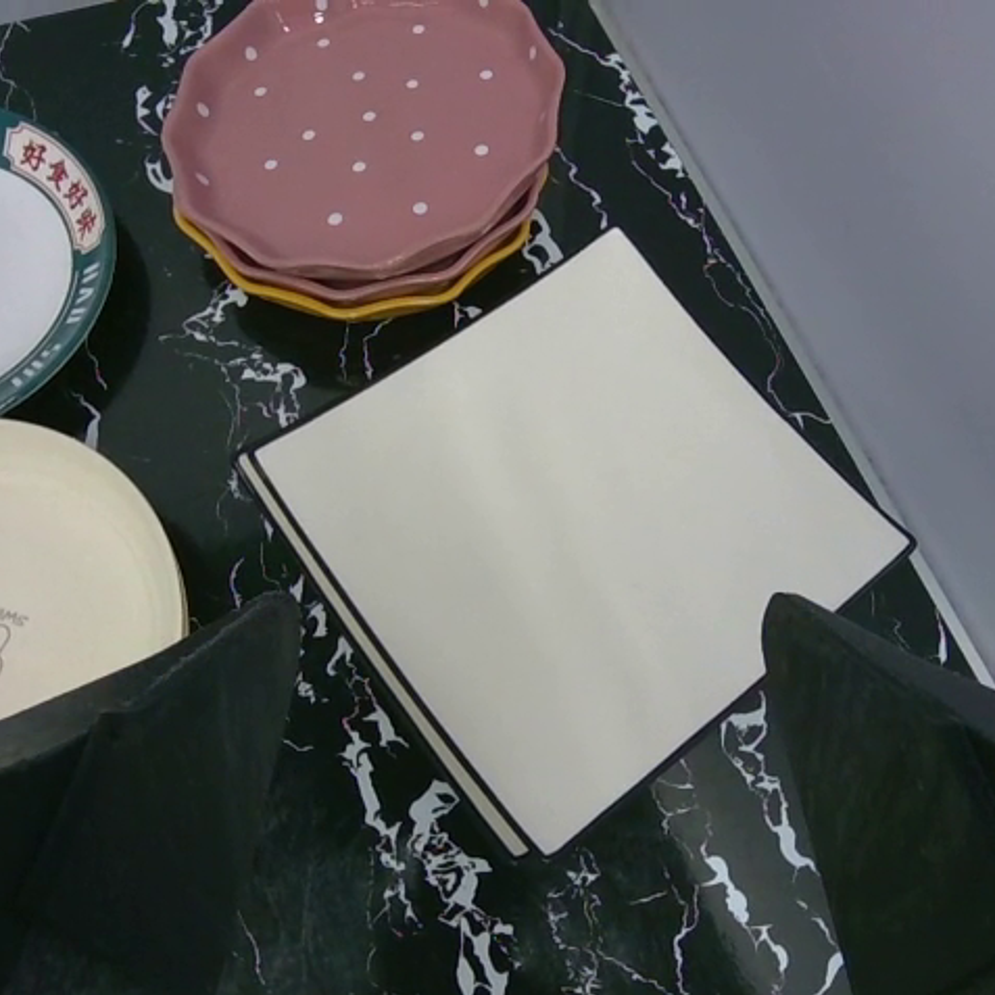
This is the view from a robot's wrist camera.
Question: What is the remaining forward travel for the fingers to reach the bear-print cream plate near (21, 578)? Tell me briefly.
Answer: About 12.0 centimeters.

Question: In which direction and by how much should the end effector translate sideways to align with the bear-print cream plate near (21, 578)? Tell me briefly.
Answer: 21.9 centimeters to the left or so.

